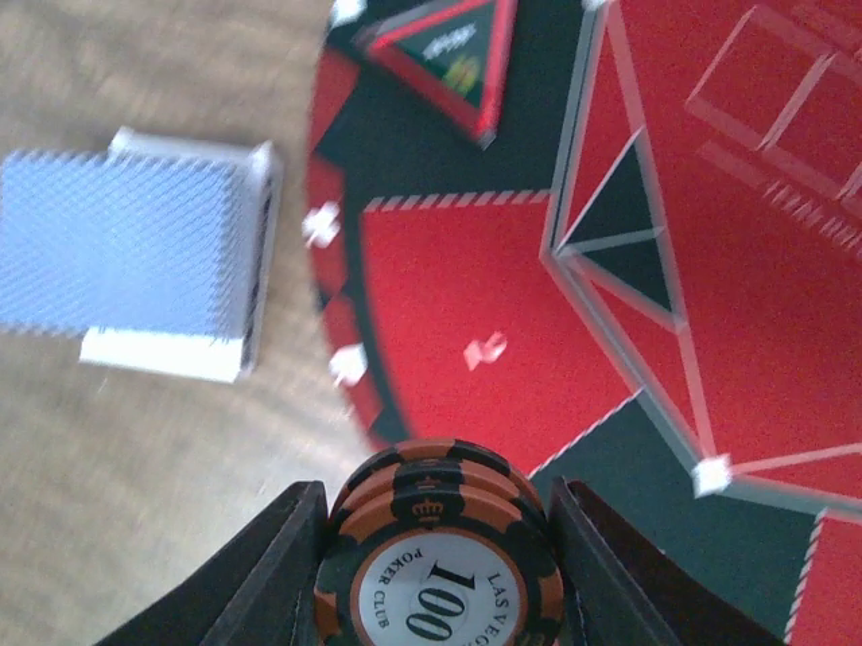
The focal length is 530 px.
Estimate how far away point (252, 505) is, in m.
0.224
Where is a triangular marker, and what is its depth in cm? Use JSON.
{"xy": [445, 47], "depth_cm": 21.5}
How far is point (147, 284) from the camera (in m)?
0.184
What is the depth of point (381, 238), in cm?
21.9
